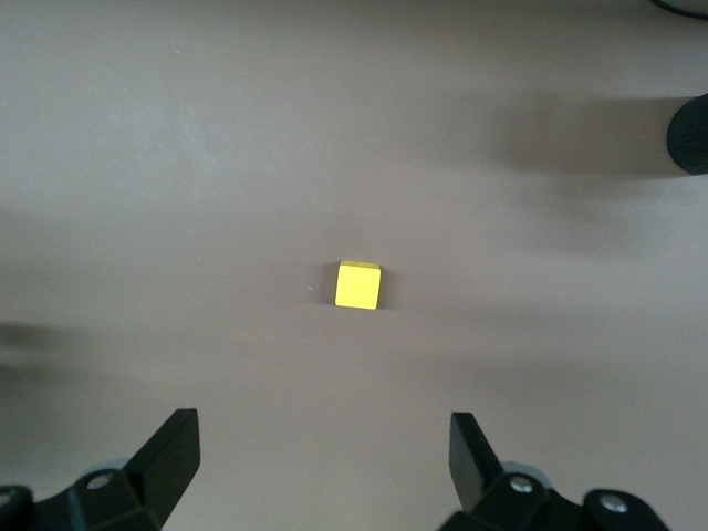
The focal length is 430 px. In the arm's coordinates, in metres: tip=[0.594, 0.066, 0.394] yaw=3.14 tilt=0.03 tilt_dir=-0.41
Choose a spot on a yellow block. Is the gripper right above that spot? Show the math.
Yellow block: pixel (360, 277)
Where the gripper would land: (352, 286)
Gap right in the picture ≈ 0.010 m
Gap up in the picture ≈ 0.012 m
Picture right, in the arm's axes = (cos(yaw), sin(yaw)) = (cos(3.14), sin(3.14)) = (-1.000, 0.002)
Picture up, in the arm's axes = (-sin(yaw), cos(yaw)) = (-0.002, -1.000)
Move = gap right × picture right + gap up × picture up = 0.010 × (-1.000, 0.002) + 0.012 × (-0.002, -1.000) = (-0.010, -0.012) m
New position = tip + move = (0.594, 0.066) + (-0.010, -0.012) = (0.584, 0.054) m
Length of the move = √((-0.010)² + (-0.012)²) = 0.016 m
Lined up (within 0.02 m)? 0.016 < 0.02, so yes
